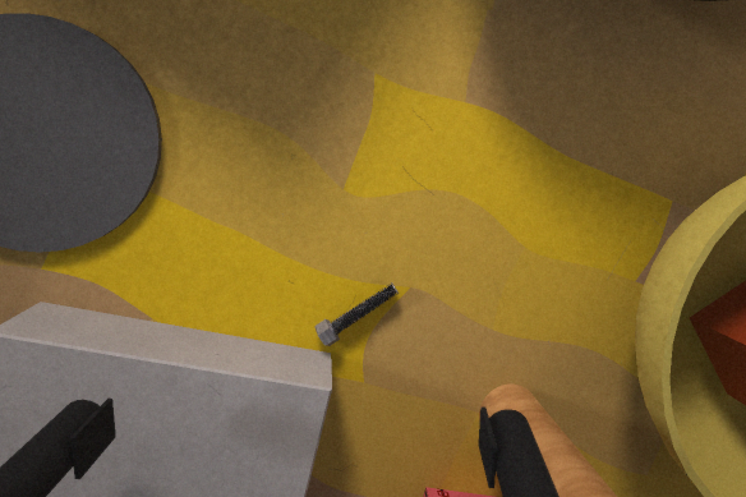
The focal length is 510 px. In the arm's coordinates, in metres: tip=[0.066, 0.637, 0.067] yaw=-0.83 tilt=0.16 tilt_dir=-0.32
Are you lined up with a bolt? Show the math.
Bolt: at (351, 316)
Going straight down, the gripper lands at: (304, 338)
Error right in the image ≈ 0.019 m
Error up in the image ≈ 0.011 m
Image right, in the arm's axes = (cos(yaw), sin(yaw)) = (cos(-0.83), sin(-0.83)) = (0.675, -0.738)
Image up, in the arm's axes = (-sin(yaw), cos(yaw)) = (0.738, 0.675)
Move = error right × image right + error up × image up = 0.019 × (0.675, -0.738) + 0.011 × (0.738, 0.675) = (0.021, -0.007) m
Goal = tip + move = (0.066, 0.637) + (0.021, -0.007) = (0.087, 0.630) m
Distance to move = √(0.021² + (-0.007)²) = 0.022 m
Lined up (within 0.02 m)? 0.022 ≥ 0.02, so no
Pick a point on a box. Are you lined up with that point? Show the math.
Box: at (169, 410)
Going straight down, the gripper lands at: (304, 338)
Error right in the image ≈ -0.046 m
Error up in the image ≈ -0.011 m
Image right, in the arm's axes = (cos(yaw), sin(yaw)) = (cos(-0.83), sin(-0.83)) = (0.675, -0.738)
Image up, in the arm's axes = (-sin(yaw), cos(yaw)) = (0.738, 0.675)
Move = error right × image right + error up × image up = -0.046 × (0.675, -0.738) + (-0.011) × (0.738, 0.675) = (-0.039, 0.027) m
Goal = tip + move = (0.066, 0.637) + (-0.039, 0.027) = (0.027, 0.664) m
Distance to move = √((-0.039)² + 0.027²) = 0.047 m
Lined up (within 0.02 m)? 0.047 ≥ 0.02, so no
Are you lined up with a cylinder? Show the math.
Cylinder: at (556, 451)
Going straight down, the gripper lands at: (304, 338)
Error right in the image ≈ 0.090 m
Error up in the image ≈ -0.024 m
Image right, in the arm's axes = (cos(yaw), sin(yaw)) = (cos(-0.83), sin(-0.83)) = (0.675, -0.738)
Image up, in the arm's axes = (-sin(yaw), cos(yaw)) = (0.738, 0.675)
Move = error right × image right + error up × image up = 0.090 × (0.675, -0.738) + (-0.024) × (0.738, 0.675) = (0.043, -0.083) m
Goal = tip + move = (0.066, 0.637) + (0.043, -0.083) = (0.109, 0.554) m
Distance to move = √(0.043² + (-0.083)²) = 0.093 m
Lined up (within 0.02 m)? 0.093 ≥ 0.02, so no
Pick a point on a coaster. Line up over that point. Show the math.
Coaster: at (30, 132)
Going straight down, the gripper lands at: (304, 338)
Error right in the image ≈ -0.100 m
Error up in the image ≈ 0.083 m
Image right, in the arm's axes = (cos(yaw), sin(yaw)) = (cos(-0.83), sin(-0.83)) = (0.675, -0.738)
Image up, in the arm's axes = (-sin(yaw), cos(yaw)) = (0.738, 0.675)
Move = error right × image right + error up × image up = -0.100 × (0.675, -0.738) + 0.083 × (0.738, 0.675) = (-0.006, 0.130) m
Goal = tip + move = (0.066, 0.637) + (-0.006, 0.130) = (0.060, 0.767) m
Distance to move = √((-0.006)² + 0.130²) = 0.130 m
Lined up before the move (within 0.02 m)? 0.130 ≥ 0.02, so no
